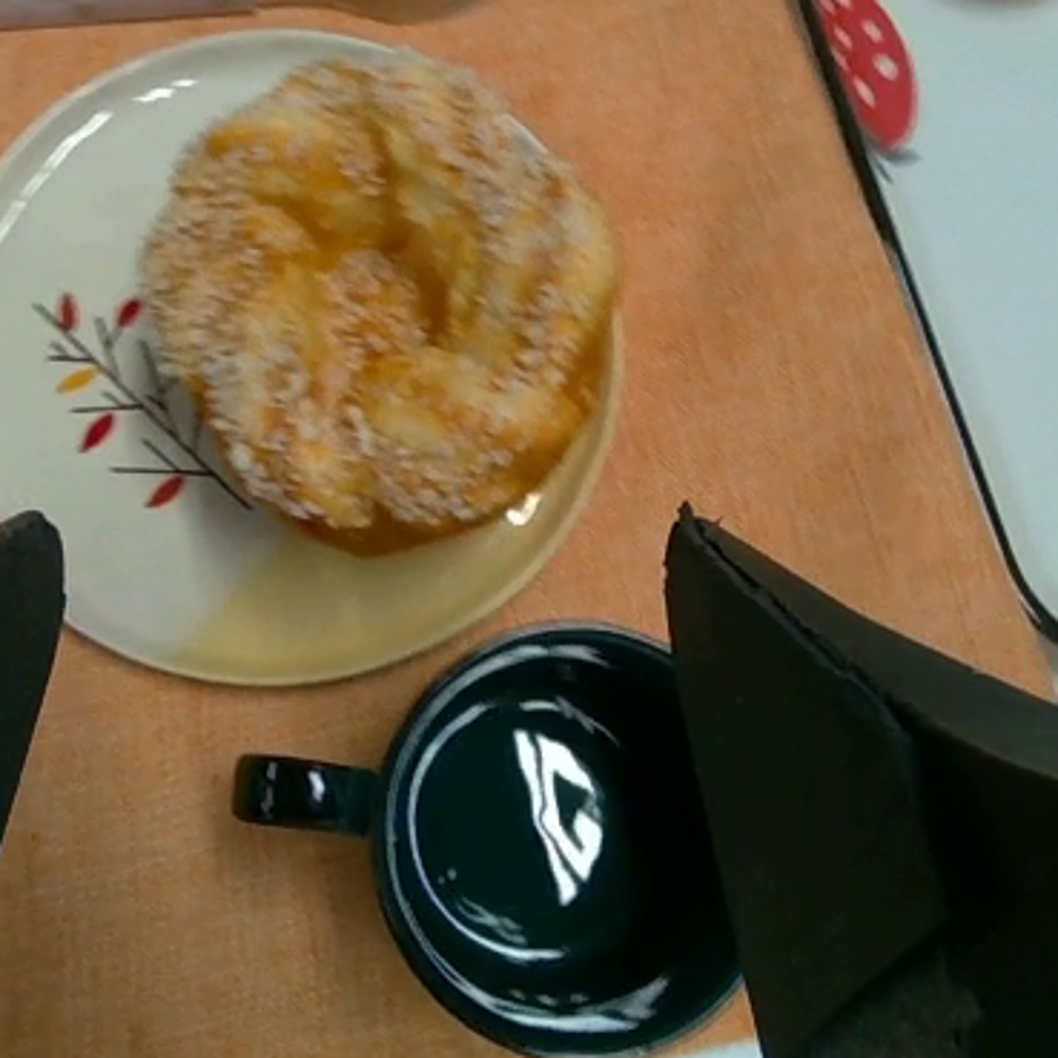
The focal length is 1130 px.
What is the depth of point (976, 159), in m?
0.385
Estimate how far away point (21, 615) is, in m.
0.132
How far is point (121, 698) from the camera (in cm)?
31.7
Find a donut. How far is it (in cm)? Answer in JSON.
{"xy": [382, 279], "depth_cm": 29.7}
